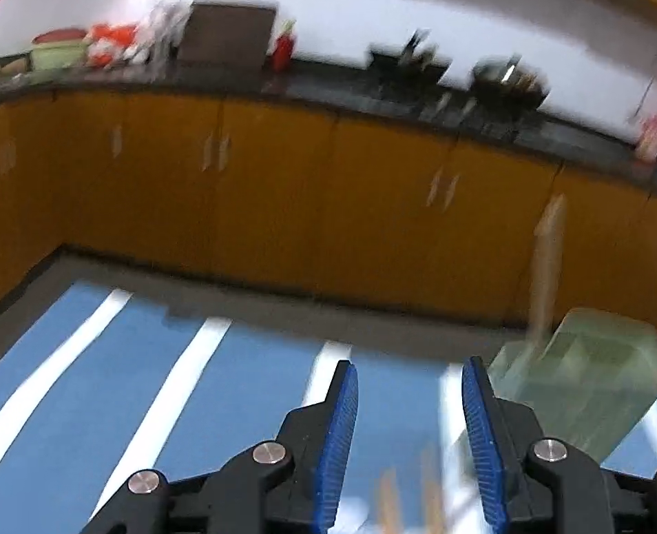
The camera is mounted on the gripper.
Judging from the image, how far is point (x=477, y=30) from point (x=532, y=10)?
a: 1.25 m b: 0.28 m c: 0.46 m d: 0.76 m
b
Please tell me whether point (x=647, y=215) or point (x=532, y=10) is farther from the camera.
a: point (x=647, y=215) b: point (x=532, y=10)
b
Compare the depth of point (x=477, y=30) and point (x=535, y=161); which is closer to the camera?
a: point (x=535, y=161) b: point (x=477, y=30)
a
For the log: distance between point (x=404, y=81) and point (x=602, y=150)?
a: 0.93 m b: 0.48 m c: 1.78 m
a
Between point (x=535, y=161) and point (x=169, y=457), what's the distance?
a: 2.31 m b: 1.35 m c: 6.75 m d: 3.95 m
b
For my depth test, please say which of point (x=404, y=81) and point (x=169, y=457) is the farther object.
a: point (x=404, y=81) b: point (x=169, y=457)
a
